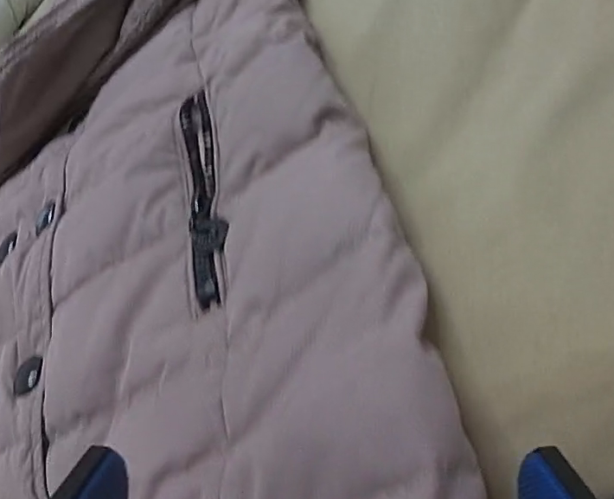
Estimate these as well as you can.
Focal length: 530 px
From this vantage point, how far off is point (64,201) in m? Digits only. 0.348
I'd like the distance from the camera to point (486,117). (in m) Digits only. 0.205
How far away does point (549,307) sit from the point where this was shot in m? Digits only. 0.155
